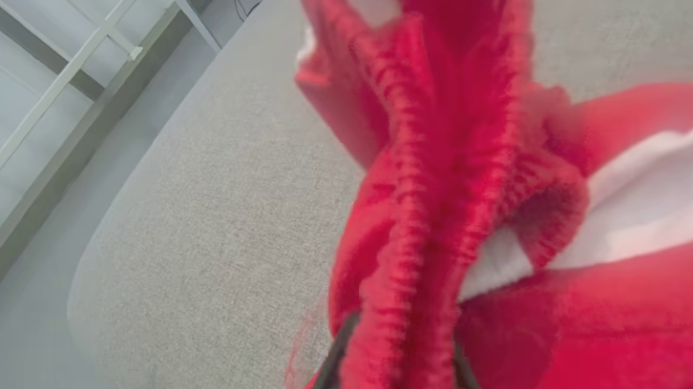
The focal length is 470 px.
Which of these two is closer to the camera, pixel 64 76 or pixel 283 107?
pixel 283 107

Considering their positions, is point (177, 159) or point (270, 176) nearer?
point (270, 176)

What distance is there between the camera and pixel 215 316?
271 millimetres

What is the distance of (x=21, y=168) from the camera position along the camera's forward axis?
5.706ft

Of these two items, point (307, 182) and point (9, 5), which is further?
point (9, 5)

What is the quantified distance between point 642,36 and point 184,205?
1.020 feet

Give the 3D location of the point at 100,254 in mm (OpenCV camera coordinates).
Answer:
(-225, 56, 447)

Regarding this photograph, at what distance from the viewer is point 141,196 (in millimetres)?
455

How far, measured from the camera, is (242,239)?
0.945ft

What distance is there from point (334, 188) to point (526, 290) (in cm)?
14.2

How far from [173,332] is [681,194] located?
27.8 cm

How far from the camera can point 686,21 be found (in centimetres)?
17.3

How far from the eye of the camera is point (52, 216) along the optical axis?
1.845m

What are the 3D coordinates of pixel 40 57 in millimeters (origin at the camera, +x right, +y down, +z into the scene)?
(-1057, -463, 1811)

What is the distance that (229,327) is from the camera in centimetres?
25.6

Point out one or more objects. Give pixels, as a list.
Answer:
- band [428, 185]

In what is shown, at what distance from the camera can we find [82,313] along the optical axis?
40.5 cm

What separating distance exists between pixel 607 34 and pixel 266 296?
19.6cm
